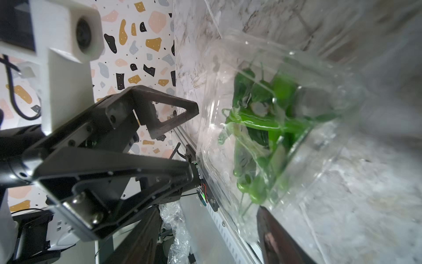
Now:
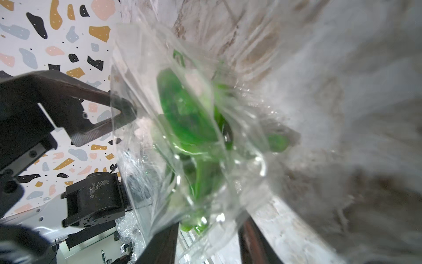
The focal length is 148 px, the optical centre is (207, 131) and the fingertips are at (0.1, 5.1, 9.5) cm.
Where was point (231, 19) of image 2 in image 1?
[306, 30]
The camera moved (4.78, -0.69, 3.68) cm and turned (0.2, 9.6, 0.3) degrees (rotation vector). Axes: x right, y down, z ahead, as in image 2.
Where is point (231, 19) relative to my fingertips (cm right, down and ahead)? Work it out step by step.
Same point in image 1: (306, 30)
Lens distortion: small
Without the rotation = (306, 30) rotated by (-0.2, -9.6, -0.3) degrees = (273, 39)
Disparity in x = 273 - 231 = 42 px
Pixels from centre = 273 - 207 = 66 px
Depth = (focal length * move right - pixels from centre * move ahead) / disparity = (148 * 4.78 - 66 * 3.68) / 42 = (707.44 - 242.88) / 42 = 464.56 / 42 = 11.1 cm
Right of the camera: about 1.8 cm
Down from the camera: about -7.8 cm
From the fingertips = (right, down, depth) - fingertips = (1.8, -7.8, 11.1) - (0.1, 5.1, 9.5) = (1.7, -12.9, 1.6) cm
Between the fingers? no
